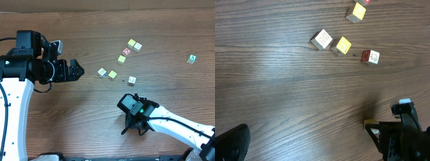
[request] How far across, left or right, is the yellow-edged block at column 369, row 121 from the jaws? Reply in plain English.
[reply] The left-right offset of the yellow-edged block at column 369, row 121 with respect to the end effector is 13.1 cm to the right.
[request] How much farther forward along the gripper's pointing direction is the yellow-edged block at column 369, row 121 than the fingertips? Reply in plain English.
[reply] Ignoring sideways offset, the yellow-edged block at column 369, row 121 is ahead of the fingertips along the approach axis by 24.9 cm.
